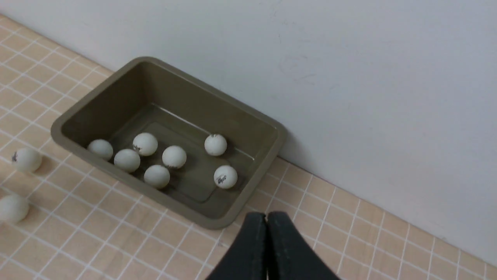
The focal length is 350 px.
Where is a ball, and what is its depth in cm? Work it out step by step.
Position in the image: (225, 174)
Endpoints: (213, 177), (237, 177)
Size in pixels = 237 - 213 = 24 px
Actual size: about 3.9 cm
Depth = focal length * actual size / size in pixels = 350 * 3.9 / 24 = 56.9 cm
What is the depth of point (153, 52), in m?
0.622
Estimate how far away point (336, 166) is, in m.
0.620
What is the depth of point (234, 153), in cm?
65.3
